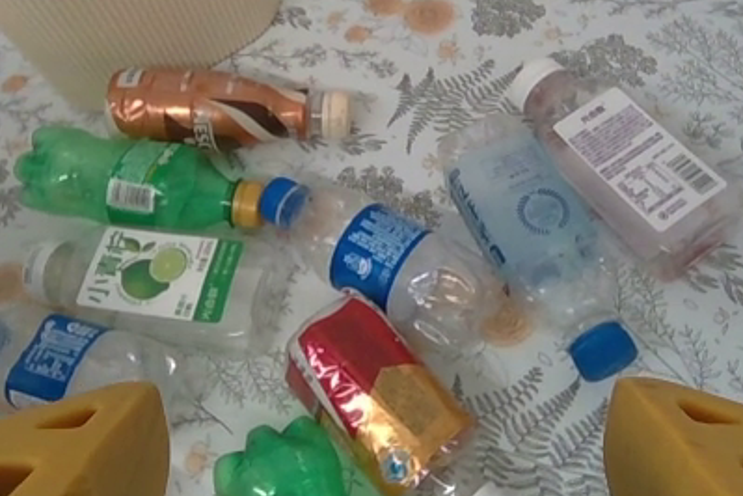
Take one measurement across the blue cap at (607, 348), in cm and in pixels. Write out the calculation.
Actual span ≈ 3.1 cm
Opposite edges: (575, 366), (629, 336)
Apparent span = √((629 - 575)² + (366 - 336)²) = 62 px
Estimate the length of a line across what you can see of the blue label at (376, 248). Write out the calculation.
Actual span ≈ 4.8 cm
Opposite edges: (354, 287), (396, 213)
Apparent span = √((396 - 354)² + (287 - 213)²) = 85 px
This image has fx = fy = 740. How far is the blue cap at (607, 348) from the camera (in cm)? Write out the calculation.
Distance from the camera = focal length · actual span / apparent span = 740 · 3.1 / 62 = 37.0 cm
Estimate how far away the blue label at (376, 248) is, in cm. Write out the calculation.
Distance from the camera = focal length · actual span / apparent span = 740 · 4.8 / 85 = 41.8 cm
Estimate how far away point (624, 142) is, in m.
0.439
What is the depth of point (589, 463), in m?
0.379
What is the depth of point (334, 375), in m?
0.364
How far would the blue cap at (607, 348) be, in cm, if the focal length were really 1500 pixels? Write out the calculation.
Distance from the camera = focal length · actual span / apparent span = 1500 · 3.1 / 62 = 75.0 cm
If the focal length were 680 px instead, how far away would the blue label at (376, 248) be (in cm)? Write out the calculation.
Distance from the camera = focal length · actual span / apparent span = 680 · 4.8 / 85 = 38.4 cm
